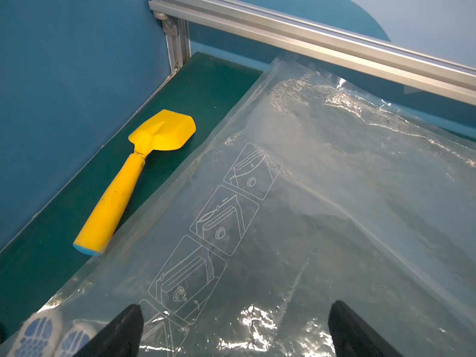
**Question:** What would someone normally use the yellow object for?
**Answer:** Digging or scooping sand

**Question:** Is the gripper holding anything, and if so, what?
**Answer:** Nothing clearly in its grip

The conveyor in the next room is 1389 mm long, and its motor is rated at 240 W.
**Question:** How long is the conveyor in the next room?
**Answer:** The conveyor in the next room is 1389 mm long.

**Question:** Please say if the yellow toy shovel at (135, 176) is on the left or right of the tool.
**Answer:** left

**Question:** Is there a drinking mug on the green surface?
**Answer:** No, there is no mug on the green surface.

